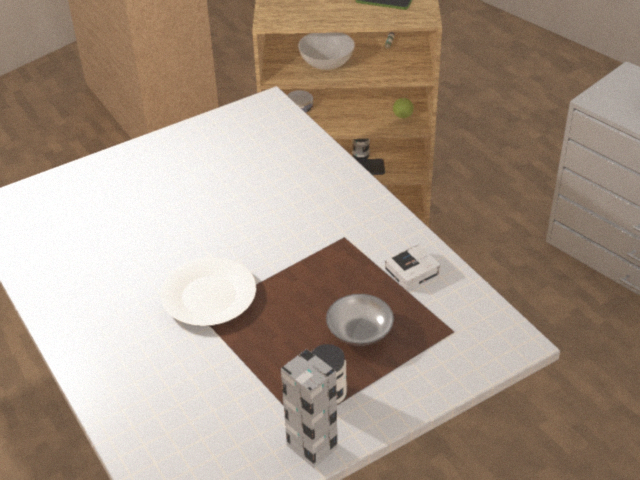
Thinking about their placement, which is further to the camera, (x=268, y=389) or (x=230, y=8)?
(x=230, y=8)

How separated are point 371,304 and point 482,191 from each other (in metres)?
1.77

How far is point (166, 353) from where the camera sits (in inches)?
77.13

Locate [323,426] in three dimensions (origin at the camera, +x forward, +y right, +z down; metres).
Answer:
(1.707, 0.006, 0.314)

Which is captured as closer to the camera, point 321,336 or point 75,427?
point 321,336

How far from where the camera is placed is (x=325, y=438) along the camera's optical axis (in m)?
1.73

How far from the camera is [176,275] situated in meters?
2.09

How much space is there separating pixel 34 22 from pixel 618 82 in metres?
2.47

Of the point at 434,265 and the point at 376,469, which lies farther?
the point at 376,469

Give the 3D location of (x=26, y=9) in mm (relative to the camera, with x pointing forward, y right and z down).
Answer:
(4247, -1230, -966)

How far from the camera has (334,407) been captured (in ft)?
5.58

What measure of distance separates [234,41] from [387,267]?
2598 mm

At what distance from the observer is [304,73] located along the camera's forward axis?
115.96 inches

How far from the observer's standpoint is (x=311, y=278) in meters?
2.10

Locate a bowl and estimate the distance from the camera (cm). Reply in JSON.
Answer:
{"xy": [359, 319], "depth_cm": 200.5}

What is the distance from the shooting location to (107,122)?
404.8 cm

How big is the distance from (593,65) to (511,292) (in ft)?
4.67

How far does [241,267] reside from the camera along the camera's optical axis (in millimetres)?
2101
